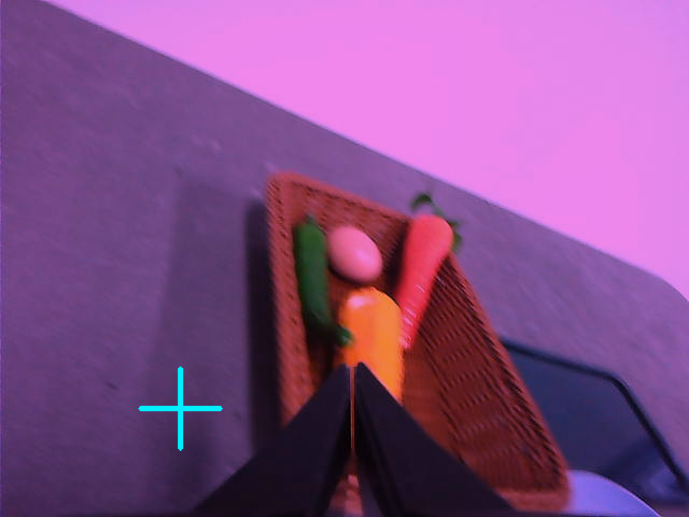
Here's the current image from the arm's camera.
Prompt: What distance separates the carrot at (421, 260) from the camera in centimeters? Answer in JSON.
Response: {"result_cm": 43.9}

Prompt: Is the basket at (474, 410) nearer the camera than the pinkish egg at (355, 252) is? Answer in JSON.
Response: {"result": true}

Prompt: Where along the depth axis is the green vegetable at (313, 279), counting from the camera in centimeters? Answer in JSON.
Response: {"result_cm": 38.0}

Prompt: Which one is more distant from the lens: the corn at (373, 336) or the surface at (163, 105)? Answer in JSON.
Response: {"result": "surface at (163, 105)"}

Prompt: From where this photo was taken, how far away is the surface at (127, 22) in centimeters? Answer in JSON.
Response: {"result_cm": 63.1}

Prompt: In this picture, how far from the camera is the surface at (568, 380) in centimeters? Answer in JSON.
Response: {"result_cm": 53.8}

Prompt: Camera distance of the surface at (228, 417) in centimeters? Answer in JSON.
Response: {"result_cm": 29.7}

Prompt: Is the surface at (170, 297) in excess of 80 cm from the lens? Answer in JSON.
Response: {"result": false}

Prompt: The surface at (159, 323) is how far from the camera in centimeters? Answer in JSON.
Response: {"result_cm": 32.3}

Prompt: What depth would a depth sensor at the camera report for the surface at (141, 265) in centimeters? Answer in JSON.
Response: {"result_cm": 35.3}

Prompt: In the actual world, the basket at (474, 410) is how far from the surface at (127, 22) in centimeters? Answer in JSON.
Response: {"result_cm": 62.3}

